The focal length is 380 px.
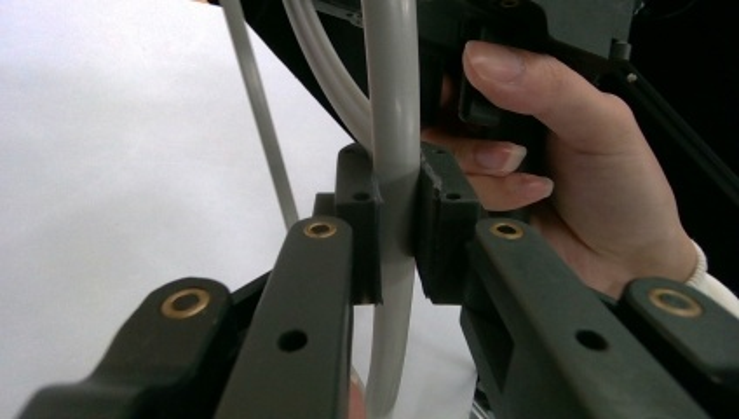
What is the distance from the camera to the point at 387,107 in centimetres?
9.3

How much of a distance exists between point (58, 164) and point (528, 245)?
248 millimetres

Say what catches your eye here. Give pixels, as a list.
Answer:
- grey plastic hanger (394,130)

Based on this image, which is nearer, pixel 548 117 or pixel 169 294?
pixel 169 294

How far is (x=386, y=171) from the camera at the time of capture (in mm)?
99

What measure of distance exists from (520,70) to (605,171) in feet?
0.168

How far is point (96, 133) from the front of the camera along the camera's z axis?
0.785 feet

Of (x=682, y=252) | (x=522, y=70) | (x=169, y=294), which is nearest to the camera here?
(x=169, y=294)

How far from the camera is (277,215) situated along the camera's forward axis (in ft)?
1.005

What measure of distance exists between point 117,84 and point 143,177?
3.61 inches

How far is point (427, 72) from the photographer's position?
0.146m

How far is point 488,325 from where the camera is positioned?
79mm

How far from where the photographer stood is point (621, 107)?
4.80 inches

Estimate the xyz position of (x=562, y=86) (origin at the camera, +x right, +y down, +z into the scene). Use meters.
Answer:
(0.056, -0.036, 0.110)

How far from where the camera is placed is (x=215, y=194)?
0.275m

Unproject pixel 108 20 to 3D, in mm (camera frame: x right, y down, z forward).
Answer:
(-223, -162, 321)

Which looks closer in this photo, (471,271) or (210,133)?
(471,271)

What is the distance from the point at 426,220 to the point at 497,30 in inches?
2.62
